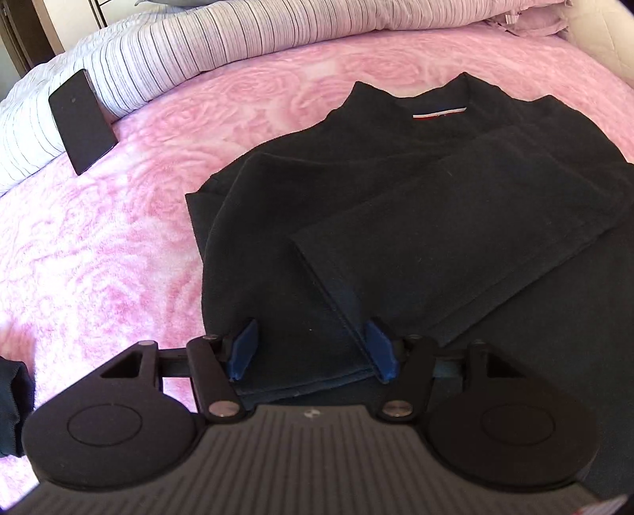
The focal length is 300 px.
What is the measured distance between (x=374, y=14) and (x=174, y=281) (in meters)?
0.470

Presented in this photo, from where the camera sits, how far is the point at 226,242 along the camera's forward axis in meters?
0.163

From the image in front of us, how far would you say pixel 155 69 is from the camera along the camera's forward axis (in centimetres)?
29.2

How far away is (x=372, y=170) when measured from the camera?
0.186 m

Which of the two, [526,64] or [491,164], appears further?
[526,64]

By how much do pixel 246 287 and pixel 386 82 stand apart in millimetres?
272

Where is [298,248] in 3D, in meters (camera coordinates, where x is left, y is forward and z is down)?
(0.008, 0.161, -0.006)

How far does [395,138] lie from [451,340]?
0.159m

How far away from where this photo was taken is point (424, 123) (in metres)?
0.227

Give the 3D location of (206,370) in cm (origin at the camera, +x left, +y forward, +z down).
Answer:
(3.1, 7.9, 3.3)

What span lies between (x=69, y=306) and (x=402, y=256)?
0.852ft

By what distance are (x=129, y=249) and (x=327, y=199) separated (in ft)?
0.527

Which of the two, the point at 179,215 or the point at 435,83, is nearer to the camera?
the point at 179,215

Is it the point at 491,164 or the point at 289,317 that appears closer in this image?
the point at 289,317

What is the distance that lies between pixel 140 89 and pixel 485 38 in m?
0.602

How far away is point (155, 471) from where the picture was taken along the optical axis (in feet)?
0.130

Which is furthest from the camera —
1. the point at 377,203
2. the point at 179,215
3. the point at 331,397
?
the point at 179,215

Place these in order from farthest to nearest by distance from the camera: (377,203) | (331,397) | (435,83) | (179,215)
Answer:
1. (435,83)
2. (179,215)
3. (377,203)
4. (331,397)

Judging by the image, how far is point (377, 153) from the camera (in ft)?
0.661

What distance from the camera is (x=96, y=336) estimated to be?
6.68 inches

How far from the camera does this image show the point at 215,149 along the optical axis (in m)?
0.249

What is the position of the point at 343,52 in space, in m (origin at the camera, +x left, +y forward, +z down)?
(-0.042, 0.333, -0.282)

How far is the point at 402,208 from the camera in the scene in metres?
0.173
